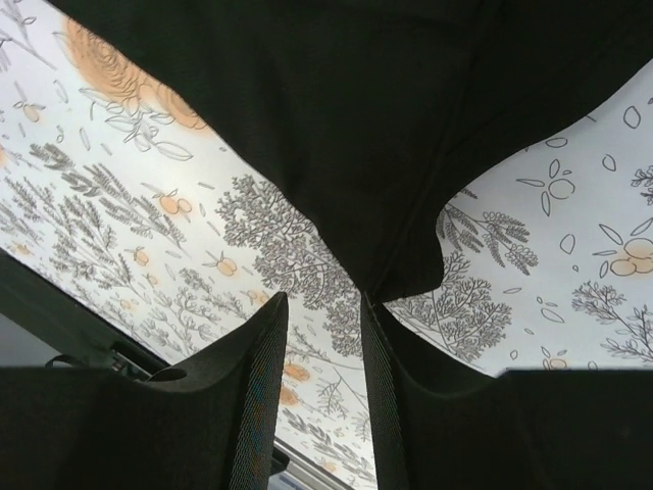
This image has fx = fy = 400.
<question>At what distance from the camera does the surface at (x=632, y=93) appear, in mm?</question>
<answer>Approx. 118 millimeters.</answer>
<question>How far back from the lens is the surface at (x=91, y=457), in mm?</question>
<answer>Approx. 32 millimeters.</answer>
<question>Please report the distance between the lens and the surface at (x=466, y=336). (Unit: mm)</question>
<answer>Approx. 200 millimeters.</answer>
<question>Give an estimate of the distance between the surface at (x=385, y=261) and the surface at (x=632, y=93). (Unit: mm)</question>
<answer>Approx. 98 millimeters.</answer>
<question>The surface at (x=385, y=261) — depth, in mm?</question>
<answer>Approx. 168 millimeters.</answer>
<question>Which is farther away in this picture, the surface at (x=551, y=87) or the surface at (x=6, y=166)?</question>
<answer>The surface at (x=6, y=166).</answer>
